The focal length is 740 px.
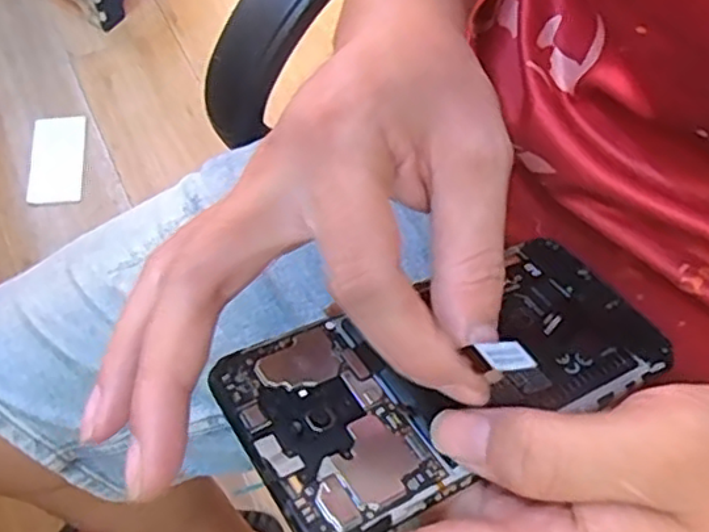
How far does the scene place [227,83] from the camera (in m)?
0.483

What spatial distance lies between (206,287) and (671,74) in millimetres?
166

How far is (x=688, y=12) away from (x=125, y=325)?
19.8cm

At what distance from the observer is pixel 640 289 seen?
314mm

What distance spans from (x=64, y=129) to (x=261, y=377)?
3.457 feet

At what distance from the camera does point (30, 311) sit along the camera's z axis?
0.448 m

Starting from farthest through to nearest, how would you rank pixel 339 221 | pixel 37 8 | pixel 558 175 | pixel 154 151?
pixel 37 8
pixel 154 151
pixel 558 175
pixel 339 221

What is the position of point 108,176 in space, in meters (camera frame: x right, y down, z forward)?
(-0.392, -0.142, 1.151)

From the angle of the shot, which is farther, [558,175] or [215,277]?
[558,175]

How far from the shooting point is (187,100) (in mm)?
1215

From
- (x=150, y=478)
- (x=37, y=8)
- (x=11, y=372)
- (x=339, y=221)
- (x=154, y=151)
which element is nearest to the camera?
(x=150, y=478)

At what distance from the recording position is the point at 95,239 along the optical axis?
0.467 metres

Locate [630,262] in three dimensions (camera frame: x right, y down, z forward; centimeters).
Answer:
(11.4, -0.2, 31.3)

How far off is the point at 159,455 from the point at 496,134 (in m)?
0.138

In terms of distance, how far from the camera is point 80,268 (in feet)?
1.470

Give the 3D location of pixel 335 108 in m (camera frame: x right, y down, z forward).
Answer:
(-0.006, -0.048, 0.220)

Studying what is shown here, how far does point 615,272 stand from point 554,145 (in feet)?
0.203

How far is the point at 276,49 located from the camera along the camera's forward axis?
0.469 meters

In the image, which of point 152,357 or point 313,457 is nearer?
point 152,357

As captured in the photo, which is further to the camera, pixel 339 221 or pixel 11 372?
pixel 11 372

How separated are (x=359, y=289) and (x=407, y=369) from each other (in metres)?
0.028

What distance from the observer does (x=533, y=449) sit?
20.6cm

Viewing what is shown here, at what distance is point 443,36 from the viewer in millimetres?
255
